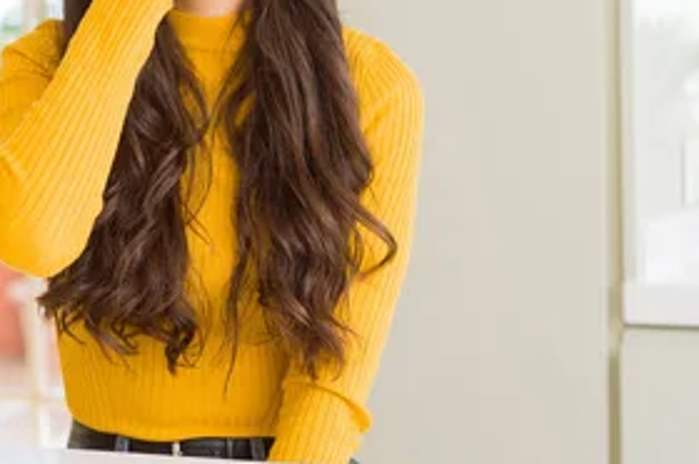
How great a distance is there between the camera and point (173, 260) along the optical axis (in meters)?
1.63

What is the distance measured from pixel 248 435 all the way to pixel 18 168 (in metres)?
0.36

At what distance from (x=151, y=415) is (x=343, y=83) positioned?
38cm

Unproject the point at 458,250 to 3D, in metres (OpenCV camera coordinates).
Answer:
(0.15, 0.03, 2.40)

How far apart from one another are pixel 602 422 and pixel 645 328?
14cm

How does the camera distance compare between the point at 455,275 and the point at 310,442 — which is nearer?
the point at 310,442

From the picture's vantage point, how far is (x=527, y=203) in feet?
7.73

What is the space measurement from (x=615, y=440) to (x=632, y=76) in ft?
1.69

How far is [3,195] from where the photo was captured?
1.50 meters

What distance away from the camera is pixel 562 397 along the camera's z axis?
2.38 meters

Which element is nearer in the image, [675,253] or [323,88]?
[323,88]

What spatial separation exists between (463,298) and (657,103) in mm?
403

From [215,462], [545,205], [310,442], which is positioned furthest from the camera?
[545,205]

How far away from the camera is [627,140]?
2.32 metres

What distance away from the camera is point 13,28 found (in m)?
9.21

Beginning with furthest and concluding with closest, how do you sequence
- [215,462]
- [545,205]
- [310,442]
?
1. [545,205]
2. [310,442]
3. [215,462]

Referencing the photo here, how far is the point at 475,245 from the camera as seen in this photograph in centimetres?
239

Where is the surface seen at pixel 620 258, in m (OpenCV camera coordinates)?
(0.38, 0.04, 2.36)

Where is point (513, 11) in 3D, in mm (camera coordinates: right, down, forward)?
(226, -306, 2341)

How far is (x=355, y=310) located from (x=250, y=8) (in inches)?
13.0

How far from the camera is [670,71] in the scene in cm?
252

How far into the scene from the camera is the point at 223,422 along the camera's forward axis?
1.67 meters

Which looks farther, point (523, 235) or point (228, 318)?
point (523, 235)
